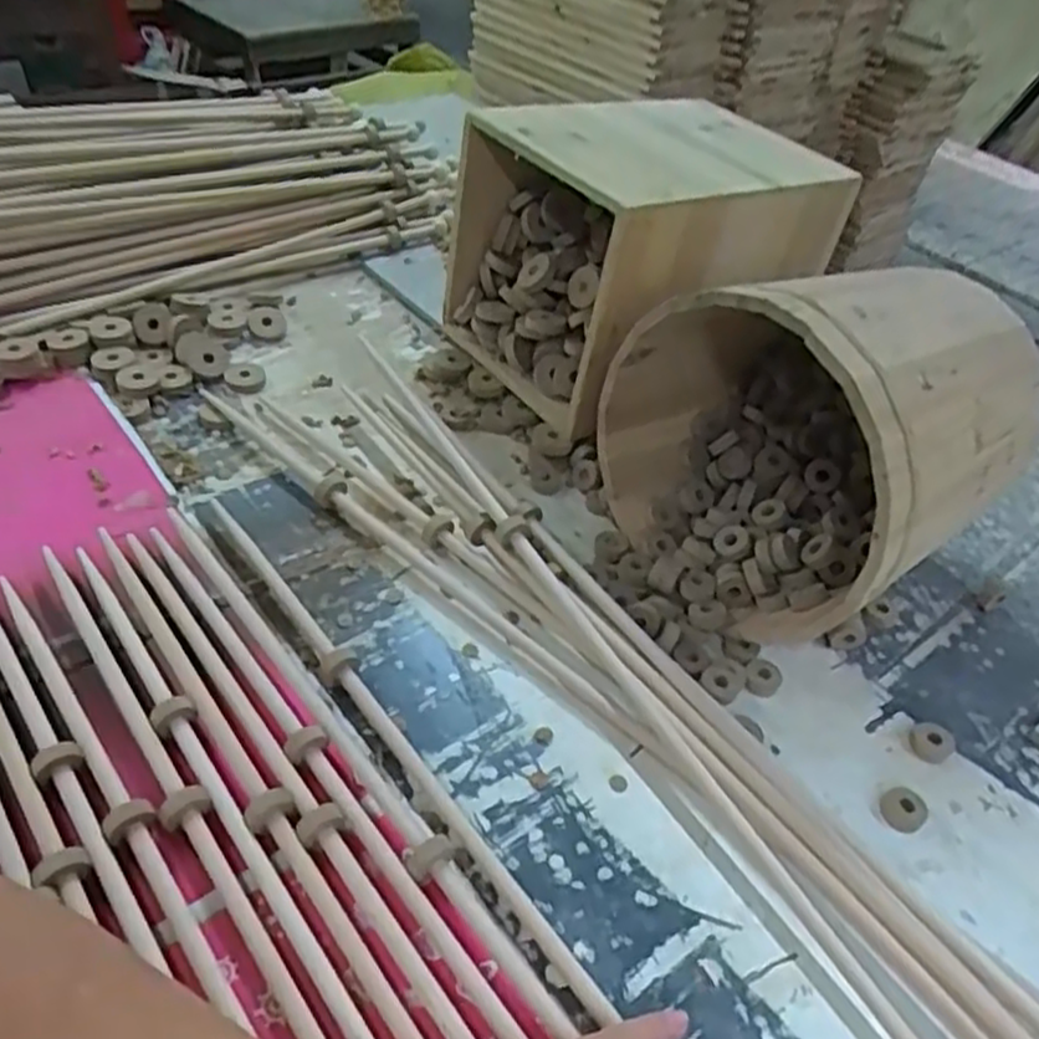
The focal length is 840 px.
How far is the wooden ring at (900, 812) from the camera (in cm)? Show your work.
Edges: (879, 809), (928, 809)
Real span ≈ 2.9 cm
Span in pixels = 928 - 879 = 49 px
Distance from the camera = focal length * real span / span in pixels = 840 * 2.9 / 49 = 49.7 cm
